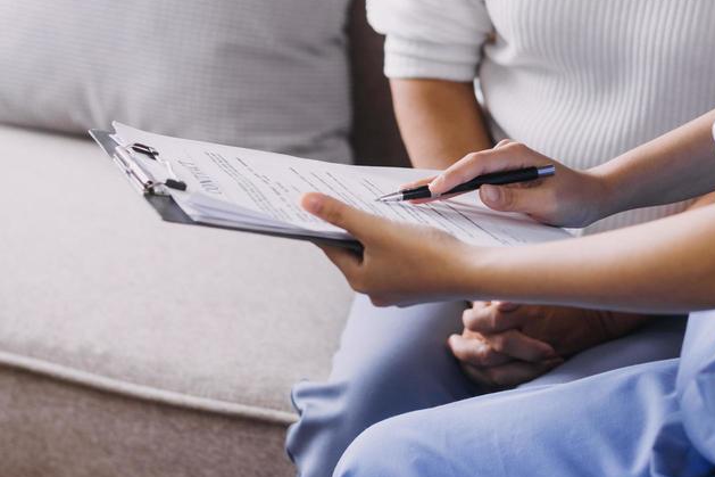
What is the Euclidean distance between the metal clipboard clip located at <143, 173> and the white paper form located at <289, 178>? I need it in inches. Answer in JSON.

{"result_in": 5.5}

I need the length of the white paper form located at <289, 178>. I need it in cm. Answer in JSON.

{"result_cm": 33.4}

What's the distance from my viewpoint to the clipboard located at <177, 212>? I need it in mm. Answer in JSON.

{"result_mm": 1361}

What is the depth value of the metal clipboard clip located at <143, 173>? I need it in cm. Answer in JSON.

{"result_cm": 140.9}

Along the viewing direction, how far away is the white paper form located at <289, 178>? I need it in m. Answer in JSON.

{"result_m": 1.516}

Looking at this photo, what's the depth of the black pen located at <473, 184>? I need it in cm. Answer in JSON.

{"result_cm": 155.4}

